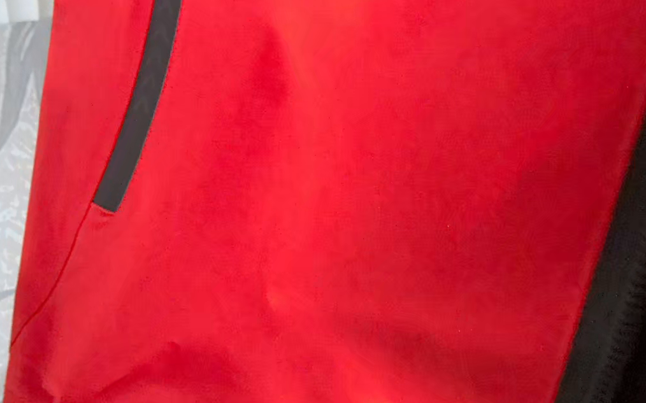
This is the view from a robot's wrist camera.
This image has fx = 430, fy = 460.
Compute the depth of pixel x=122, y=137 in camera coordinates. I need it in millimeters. 145 mm
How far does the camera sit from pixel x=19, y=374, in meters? 0.148 m
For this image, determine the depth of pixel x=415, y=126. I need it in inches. 3.7 in
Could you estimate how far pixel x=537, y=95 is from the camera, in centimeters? 7.9 cm
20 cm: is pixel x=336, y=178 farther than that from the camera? Nope
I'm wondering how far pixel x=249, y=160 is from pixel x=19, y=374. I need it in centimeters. 11.1 cm
